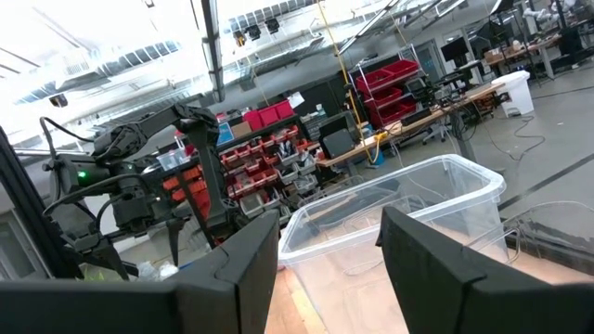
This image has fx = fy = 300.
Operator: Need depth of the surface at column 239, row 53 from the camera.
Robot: 4490 mm.
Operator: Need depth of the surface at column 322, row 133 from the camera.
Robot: 2439 mm.
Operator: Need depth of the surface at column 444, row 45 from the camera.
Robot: 4975 mm.
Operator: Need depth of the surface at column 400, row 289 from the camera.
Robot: 89 mm.
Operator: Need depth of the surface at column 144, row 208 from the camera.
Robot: 487 mm.
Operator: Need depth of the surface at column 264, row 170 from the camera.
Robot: 2427 mm.
